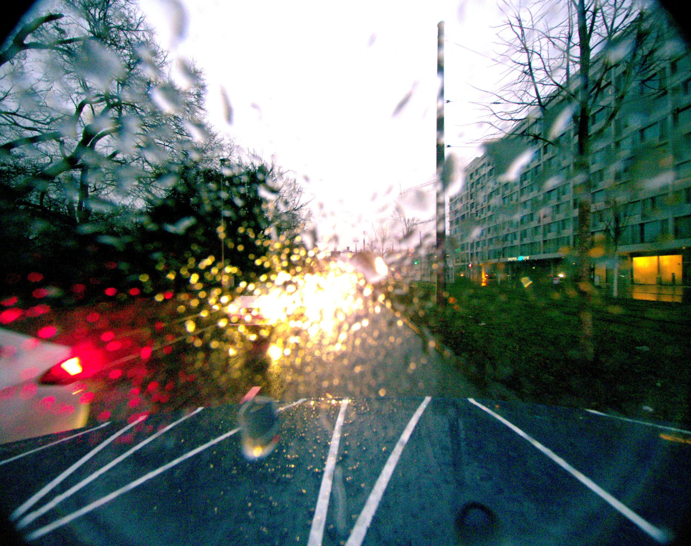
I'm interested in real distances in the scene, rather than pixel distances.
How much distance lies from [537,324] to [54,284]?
559 inches

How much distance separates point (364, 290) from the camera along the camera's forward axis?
2265 centimetres

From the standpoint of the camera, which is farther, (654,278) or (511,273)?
(511,273)

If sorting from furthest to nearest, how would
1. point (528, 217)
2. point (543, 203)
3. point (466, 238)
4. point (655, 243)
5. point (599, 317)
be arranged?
point (466, 238) → point (528, 217) → point (543, 203) → point (655, 243) → point (599, 317)

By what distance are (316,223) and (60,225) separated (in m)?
23.2

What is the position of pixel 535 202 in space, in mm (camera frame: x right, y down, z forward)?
(35435, -13674, 45437)

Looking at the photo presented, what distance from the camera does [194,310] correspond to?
450 inches

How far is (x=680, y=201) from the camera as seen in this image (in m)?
25.6

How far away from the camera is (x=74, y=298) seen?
296 inches

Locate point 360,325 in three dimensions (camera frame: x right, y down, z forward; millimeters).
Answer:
(454, 1616, 7857)

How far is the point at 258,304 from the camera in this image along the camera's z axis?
7.20m

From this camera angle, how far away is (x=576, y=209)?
122 feet

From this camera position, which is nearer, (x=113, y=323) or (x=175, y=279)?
(x=113, y=323)

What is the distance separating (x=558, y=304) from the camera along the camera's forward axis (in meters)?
11.5

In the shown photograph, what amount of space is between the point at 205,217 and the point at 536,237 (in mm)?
53838

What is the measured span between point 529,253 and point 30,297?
60.4 meters

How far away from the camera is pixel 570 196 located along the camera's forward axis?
3824 cm

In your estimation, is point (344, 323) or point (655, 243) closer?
point (344, 323)

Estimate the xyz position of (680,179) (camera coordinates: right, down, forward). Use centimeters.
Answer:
(3564, -1031, 2591)

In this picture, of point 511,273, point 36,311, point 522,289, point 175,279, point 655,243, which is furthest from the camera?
point 511,273

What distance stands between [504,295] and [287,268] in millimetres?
26808

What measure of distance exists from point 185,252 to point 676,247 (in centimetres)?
4541

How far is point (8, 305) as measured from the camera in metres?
6.26
